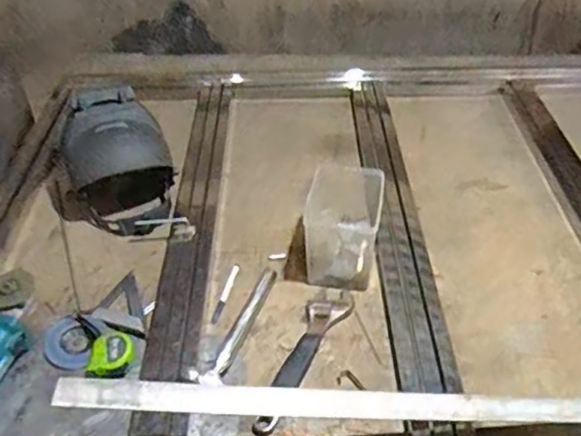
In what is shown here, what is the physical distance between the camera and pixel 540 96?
1.534 metres

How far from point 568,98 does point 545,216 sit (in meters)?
0.497

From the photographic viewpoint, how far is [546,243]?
112.2 centimetres

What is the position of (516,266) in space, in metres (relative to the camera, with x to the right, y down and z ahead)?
(0.415, 0.089, 1.082)

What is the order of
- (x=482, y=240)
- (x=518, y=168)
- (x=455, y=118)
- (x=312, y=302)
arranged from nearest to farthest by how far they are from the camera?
(x=312, y=302), (x=482, y=240), (x=518, y=168), (x=455, y=118)

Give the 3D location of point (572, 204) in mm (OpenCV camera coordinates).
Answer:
(579, -29, 1210)

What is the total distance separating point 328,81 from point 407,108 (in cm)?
22.1

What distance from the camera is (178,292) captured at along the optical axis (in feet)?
3.414

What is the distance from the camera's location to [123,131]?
1.186m

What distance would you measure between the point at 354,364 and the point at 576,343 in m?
0.362

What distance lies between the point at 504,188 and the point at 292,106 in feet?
1.866

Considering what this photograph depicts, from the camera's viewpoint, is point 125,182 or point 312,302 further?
point 125,182

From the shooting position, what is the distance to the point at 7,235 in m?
1.131

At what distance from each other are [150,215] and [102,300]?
0.219 meters

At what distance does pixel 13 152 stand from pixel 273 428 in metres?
0.851

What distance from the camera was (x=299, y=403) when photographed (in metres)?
0.775

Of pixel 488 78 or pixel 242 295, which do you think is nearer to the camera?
pixel 242 295

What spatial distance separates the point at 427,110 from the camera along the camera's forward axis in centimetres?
152.4

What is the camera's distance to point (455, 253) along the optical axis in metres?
1.114

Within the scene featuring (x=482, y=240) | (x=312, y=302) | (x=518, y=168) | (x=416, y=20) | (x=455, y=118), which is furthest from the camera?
(x=416, y=20)

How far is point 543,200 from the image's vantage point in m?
1.226

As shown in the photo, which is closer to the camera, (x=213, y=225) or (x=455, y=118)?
(x=213, y=225)

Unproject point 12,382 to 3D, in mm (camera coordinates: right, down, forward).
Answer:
(-417, 246, 892)
